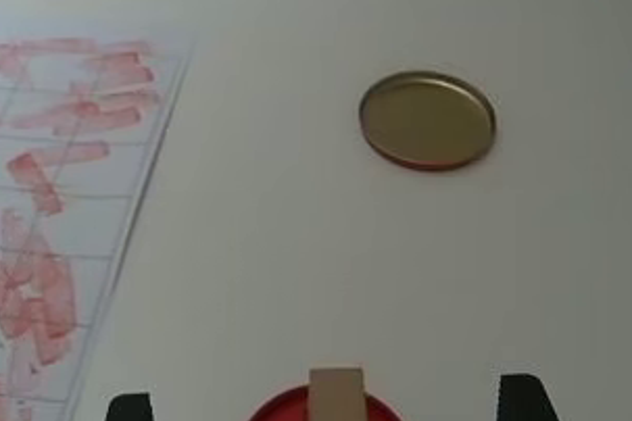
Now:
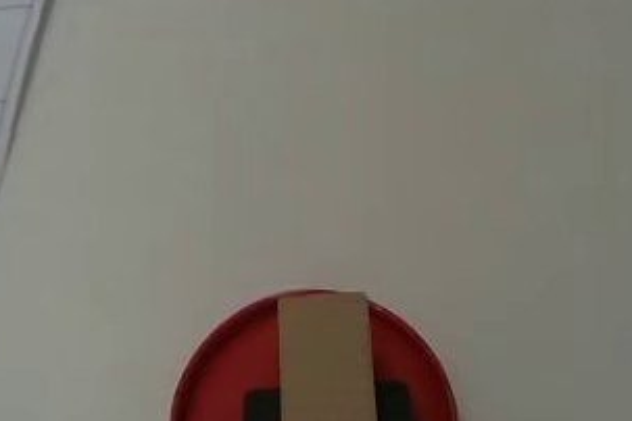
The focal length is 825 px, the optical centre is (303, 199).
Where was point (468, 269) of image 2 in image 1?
[417, 381]
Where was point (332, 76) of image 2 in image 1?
[331, 252]
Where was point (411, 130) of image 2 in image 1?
[383, 290]
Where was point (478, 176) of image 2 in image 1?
[426, 321]
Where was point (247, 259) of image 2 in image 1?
[271, 368]
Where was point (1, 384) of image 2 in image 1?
out of view
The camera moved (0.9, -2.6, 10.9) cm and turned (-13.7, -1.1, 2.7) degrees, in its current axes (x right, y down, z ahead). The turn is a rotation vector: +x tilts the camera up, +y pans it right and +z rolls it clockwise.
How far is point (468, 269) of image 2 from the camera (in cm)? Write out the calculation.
In image 1: (417, 381)
Lens distortion: small
Corrected for the turn = (417, 381) rotated by (13.7, 1.1, -2.7) degrees = (434, 175)
Parallax in y = 175 - 269 = -94 px
Pixels from centre = 175 - 199 = -24 px
Depth = (focal length · move down - pixels from centre · move ahead) / parallax = (825 · (-2.6) - (-24) · 10.9) / (-94) = (-2145 - (-261.6)) / (-94) = -1883.4 / (-94) = 20.0 cm
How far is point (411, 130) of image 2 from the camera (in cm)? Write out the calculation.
In image 1: (383, 290)
Lens distortion: small
Corrected for the turn = (383, 290) rotated by (13.7, 1.1, -2.7) degrees = (399, 88)
Parallax in y = 88 - 130 = -42 px
Pixels from centre = 88 - 199 = -111 px
Depth = (focal length · move down - pixels from centre · move ahead) / parallax = (825 · (-2.6) - (-111) · 10.9) / (-42) = (-2145 - (-1209.9)) / (-42) = -935.1 / (-42) = 22.3 cm
